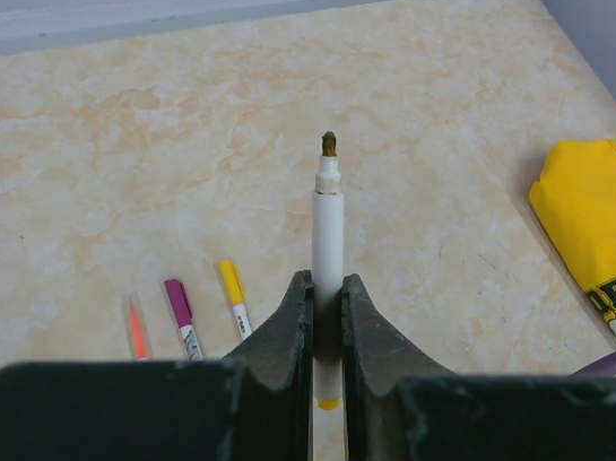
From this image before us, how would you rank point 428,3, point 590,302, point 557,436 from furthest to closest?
1. point 428,3
2. point 590,302
3. point 557,436

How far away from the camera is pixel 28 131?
1.329ft

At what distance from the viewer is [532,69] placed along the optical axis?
61.4 centimetres

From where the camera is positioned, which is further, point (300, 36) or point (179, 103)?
point (300, 36)

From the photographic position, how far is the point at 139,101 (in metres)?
0.444

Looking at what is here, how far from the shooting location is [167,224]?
1.318 ft

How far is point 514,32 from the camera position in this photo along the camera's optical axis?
2.094 ft

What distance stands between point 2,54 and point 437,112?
0.463m

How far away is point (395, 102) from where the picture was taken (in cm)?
52.5

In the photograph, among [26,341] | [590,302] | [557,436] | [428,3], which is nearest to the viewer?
[557,436]

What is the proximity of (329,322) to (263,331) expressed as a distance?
36 mm

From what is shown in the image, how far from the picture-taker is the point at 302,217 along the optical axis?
1.430 ft

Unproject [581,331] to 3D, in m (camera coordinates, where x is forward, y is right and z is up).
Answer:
(0.461, 0.296, -0.110)

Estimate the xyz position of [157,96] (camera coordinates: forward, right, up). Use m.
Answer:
(0.451, -0.151, 0.135)

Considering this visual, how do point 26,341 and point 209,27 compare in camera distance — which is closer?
point 26,341

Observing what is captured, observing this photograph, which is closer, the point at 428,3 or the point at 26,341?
the point at 26,341

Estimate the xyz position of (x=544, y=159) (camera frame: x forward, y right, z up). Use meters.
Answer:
(0.549, 0.303, 0.091)

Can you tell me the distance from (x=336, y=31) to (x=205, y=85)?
0.622 feet

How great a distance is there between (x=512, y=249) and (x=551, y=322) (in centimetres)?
8.7

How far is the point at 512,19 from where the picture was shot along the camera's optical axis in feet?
2.130

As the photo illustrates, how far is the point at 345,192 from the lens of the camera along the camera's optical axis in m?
0.459

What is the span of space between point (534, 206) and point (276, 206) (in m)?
0.297

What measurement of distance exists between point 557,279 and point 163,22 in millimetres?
528
